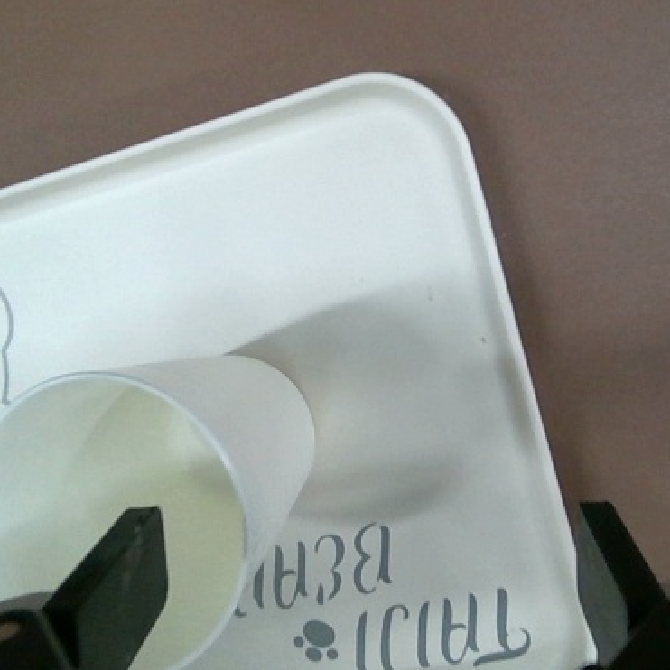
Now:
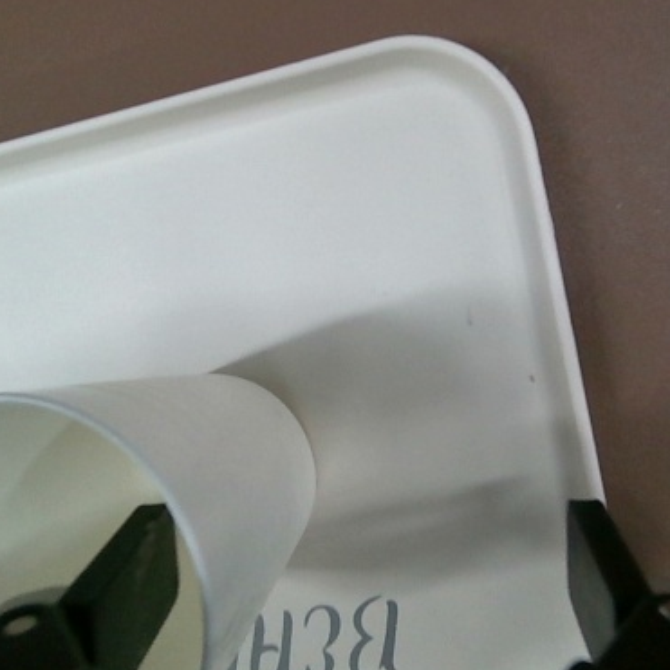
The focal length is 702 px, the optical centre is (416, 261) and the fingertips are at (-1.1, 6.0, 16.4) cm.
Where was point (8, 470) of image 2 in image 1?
[74, 436]
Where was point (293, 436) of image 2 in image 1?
[295, 402]
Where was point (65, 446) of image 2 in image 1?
[117, 414]
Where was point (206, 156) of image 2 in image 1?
[206, 179]
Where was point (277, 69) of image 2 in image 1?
[259, 107]
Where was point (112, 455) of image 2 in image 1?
[155, 420]
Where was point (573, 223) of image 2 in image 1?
[505, 214]
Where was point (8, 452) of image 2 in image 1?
[74, 422]
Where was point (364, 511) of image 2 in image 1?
[357, 458]
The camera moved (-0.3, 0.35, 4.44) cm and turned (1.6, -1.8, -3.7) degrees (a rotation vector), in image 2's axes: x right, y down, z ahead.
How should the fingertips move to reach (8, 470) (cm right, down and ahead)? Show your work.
In image 1: (74, 436)
Lens distortion: small
Corrected for the turn = (74, 436) rotated by (-1.6, 1.8, 3.7) degrees = (88, 433)
Shift in x = 88 - 8 = 80 px
Pixels from centre = 88 - 416 = -328 px
Depth = (focal length · move right - pixels from centre · move ahead) / shift = (702 · (-0.3) - (-328) · 4.44) / 80 = (-210.6 - (-1456.32)) / 80 = 1245.72 / 80 = 15.6 cm
Right of the camera = (x - centre x) · depth / focal length = (8 - 416) · 15.6 / 702 = -9.1 cm
Down from the camera = (y - centre y) · depth / focal length = (470 - 261) · 15.6 / 702 = 4.6 cm
Offset = (right, down, depth) - fingertips = (-9.1, 4.6, 15.6) - (-1.1, 6.0, 16.4) = (-8.0, -1.4, -0.8) cm
Would closing now pinch that exact spot? no
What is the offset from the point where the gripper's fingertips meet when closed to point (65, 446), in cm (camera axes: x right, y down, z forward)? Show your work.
In image 1: (117, 414)
Lens distortion: small
Corrected for the turn = (117, 414) rotated by (-1.6, 1.8, 3.7) degrees = (131, 414)
Shift in x = 131 - 65 = 66 px
Pixels from centre = 131 - 416 = -285 px
Depth = (focal length · move right - pixels from centre · move ahead) / shift = (702 · (-0.3) - (-285) · 4.44) / 66 = (-210.6 - (-1265.4)) / 66 = 1054.8 / 66 = 16.0 cm
Right of the camera = (x - centre x) · depth / focal length = (65 - 416) · 16.0 / 702 = -8.0 cm
Down from the camera = (y - centre y) · depth / focal length = (446 - 261) · 16.0 / 702 = 4.2 cm
Offset = (right, down, depth) - fingertips = (-8.0, 4.2, 16.0) - (-1.1, 6.0, 16.4) = (-6.9, -1.8, -0.4) cm
Would closing now pinch that exact spot? no
